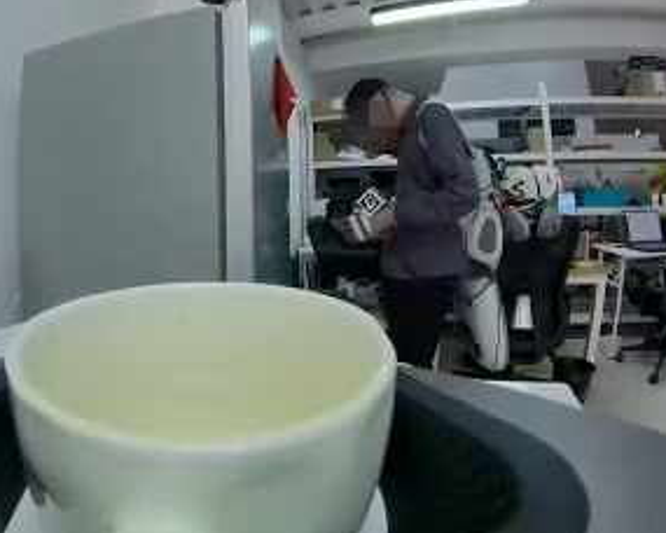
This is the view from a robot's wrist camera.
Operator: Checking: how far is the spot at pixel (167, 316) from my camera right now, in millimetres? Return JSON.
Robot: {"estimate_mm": 93}
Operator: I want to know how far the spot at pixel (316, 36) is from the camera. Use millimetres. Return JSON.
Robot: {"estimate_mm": 3074}
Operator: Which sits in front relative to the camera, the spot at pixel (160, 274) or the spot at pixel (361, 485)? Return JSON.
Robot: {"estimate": "spot at pixel (361, 485)"}
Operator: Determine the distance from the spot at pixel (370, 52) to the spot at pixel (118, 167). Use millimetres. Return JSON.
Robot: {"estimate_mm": 3294}
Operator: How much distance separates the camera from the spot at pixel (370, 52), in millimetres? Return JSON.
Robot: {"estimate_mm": 3127}
